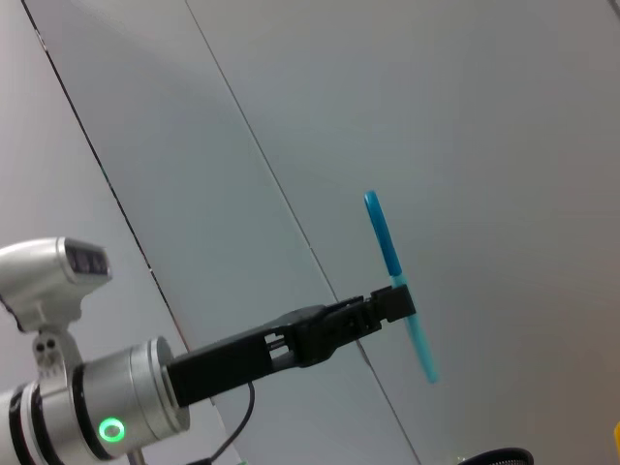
pixel x=59, y=446-pixel x=68, y=63 closer to camera:
pixel x=59, y=446
lens-to-pixel x=602, y=288 distance:
0.490 m
lens-to-pixel x=470, y=323 distance:
0.583 m
lens-to-pixel x=337, y=411 distance:
0.768 m
pixel x=467, y=232 depth estimate:
0.558 m
camera-to-pixel x=530, y=84 distance:
0.484 m
